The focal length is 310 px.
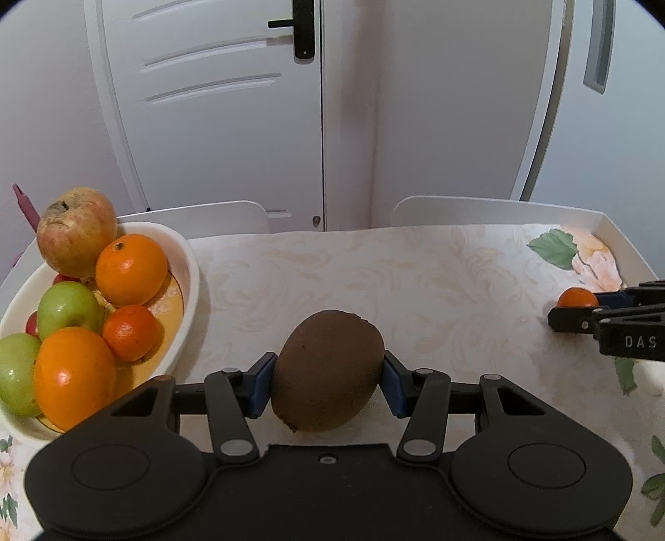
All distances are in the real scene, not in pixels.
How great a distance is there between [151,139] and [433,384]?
48.45 inches

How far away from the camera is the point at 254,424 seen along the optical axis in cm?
15.3

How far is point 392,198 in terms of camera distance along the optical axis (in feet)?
2.984

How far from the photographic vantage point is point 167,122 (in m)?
0.889

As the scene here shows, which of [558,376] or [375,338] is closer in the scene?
[375,338]

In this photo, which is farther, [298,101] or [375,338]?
[298,101]

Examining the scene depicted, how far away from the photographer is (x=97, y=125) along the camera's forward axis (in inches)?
30.18

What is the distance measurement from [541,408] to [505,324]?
0.473 ft

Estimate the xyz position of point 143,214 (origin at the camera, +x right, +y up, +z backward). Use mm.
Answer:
(-160, 64, -230)

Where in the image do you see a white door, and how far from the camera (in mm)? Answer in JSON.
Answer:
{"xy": [225, 104], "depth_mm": 881}

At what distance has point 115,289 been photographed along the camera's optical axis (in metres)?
0.175

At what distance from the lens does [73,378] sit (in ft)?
0.357

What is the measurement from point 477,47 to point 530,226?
28.7cm

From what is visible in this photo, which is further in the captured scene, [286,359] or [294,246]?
[294,246]

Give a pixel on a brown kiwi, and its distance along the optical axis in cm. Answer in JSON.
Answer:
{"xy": [328, 371], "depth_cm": 12.4}

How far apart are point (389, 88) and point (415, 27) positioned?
279 mm

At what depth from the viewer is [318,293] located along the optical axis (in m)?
0.217

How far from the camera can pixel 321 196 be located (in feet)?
3.926

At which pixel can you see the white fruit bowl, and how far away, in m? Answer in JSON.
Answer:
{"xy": [189, 266], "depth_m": 0.189}

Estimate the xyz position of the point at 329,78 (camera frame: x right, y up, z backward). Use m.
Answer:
(0.003, 0.685, -0.845)
